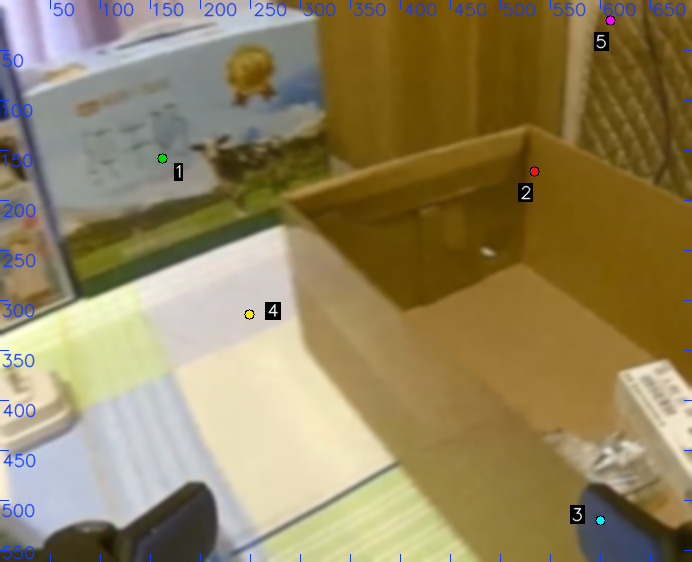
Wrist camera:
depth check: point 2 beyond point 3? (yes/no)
Yes
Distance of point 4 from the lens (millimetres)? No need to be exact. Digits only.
539
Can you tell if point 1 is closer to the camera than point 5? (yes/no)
Yes
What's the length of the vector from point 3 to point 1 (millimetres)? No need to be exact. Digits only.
517
